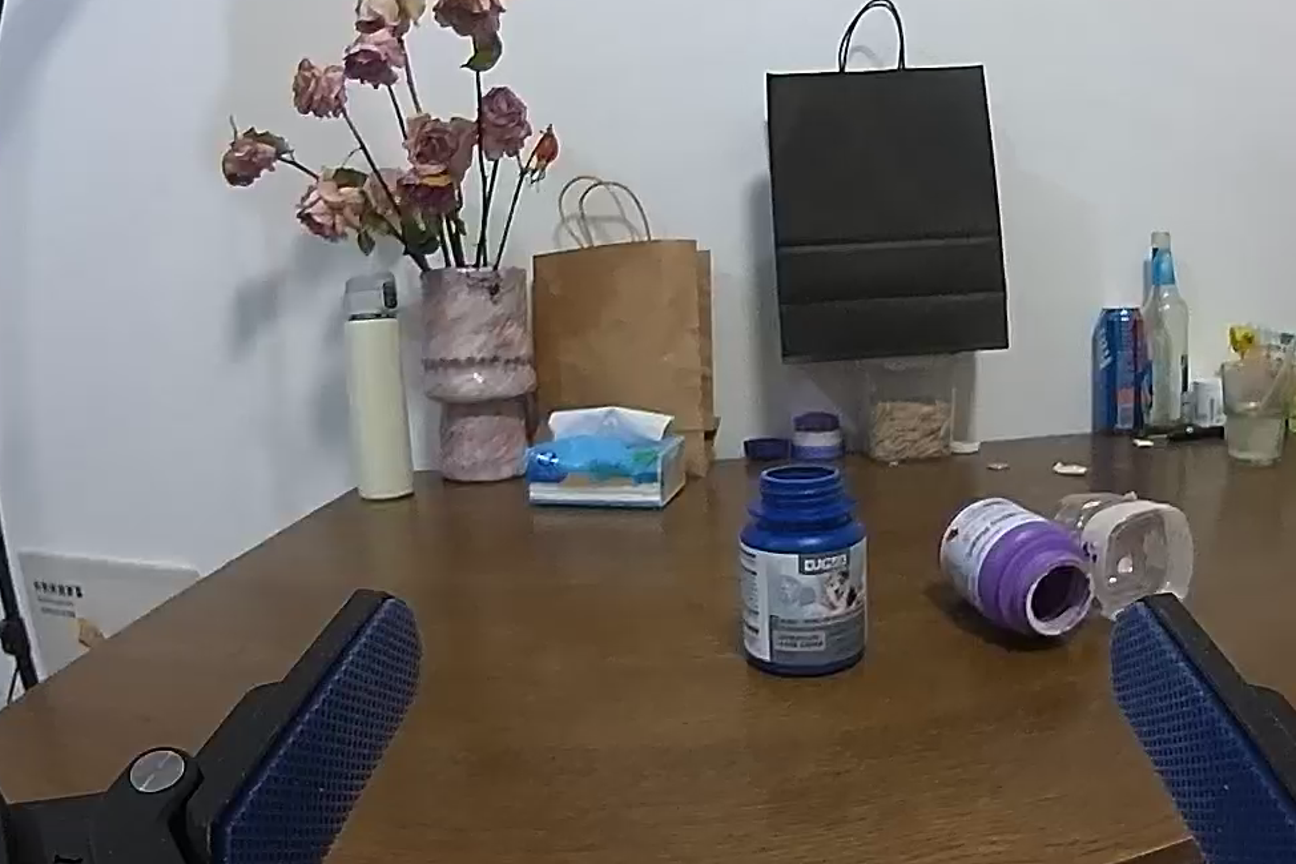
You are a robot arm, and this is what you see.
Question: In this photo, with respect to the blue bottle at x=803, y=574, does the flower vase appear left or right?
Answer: left

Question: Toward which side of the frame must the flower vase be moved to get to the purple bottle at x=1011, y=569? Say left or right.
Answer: right

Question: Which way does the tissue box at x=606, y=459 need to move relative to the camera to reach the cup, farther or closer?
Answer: closer

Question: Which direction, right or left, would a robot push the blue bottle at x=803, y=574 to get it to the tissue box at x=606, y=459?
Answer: left

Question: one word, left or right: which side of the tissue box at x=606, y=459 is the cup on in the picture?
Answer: right

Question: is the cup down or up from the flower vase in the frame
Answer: down

